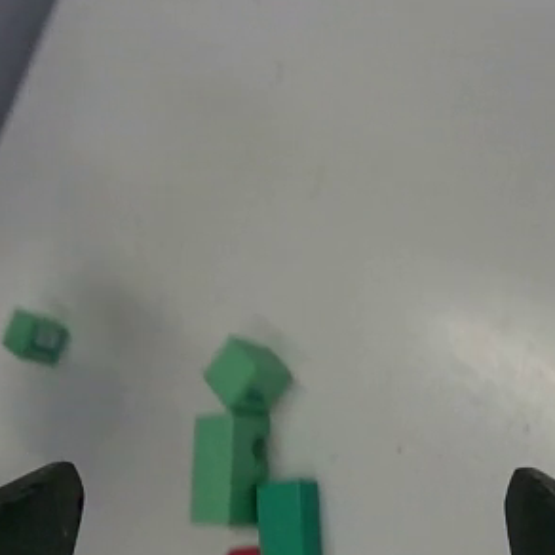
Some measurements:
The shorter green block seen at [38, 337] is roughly 1.6 inches across.
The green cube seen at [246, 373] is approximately 1.5 inches in width.
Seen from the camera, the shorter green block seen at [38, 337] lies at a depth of 20.7 inches.
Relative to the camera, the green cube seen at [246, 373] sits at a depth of 15.5 inches.
